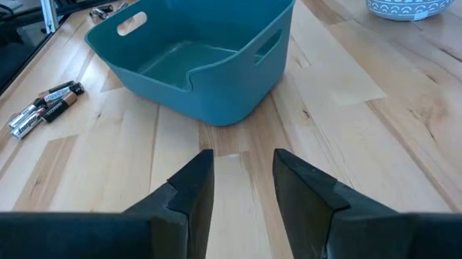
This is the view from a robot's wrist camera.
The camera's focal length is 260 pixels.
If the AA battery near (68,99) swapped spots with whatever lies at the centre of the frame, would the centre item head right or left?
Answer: Left.
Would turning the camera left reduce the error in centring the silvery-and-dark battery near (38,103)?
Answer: Yes.
